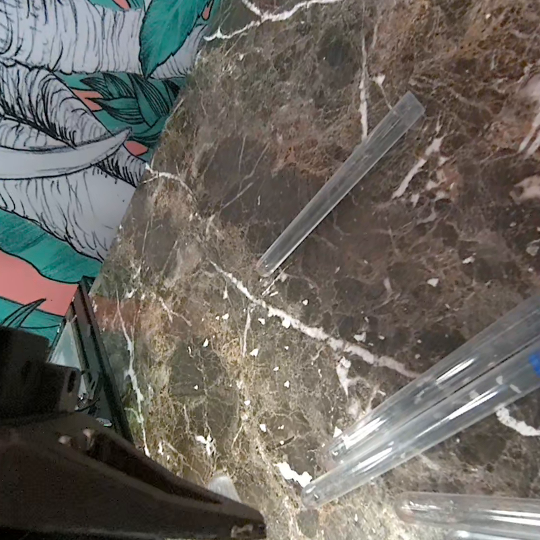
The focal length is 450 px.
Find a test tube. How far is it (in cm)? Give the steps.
Position in the image: (400, 119)
Edge pixels: (257, 268), (418, 101)
Size in the image = sqrt((418 - 257)^2 + (268 - 101)^2) = 232 px
Real size ≈ 15.3 cm
Distance from the camera = focal length * real size / size in the image = 450 * 15.3 / 232 = 29.7 cm
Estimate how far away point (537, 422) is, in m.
0.19
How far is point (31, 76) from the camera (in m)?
0.54
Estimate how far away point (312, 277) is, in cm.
31.0
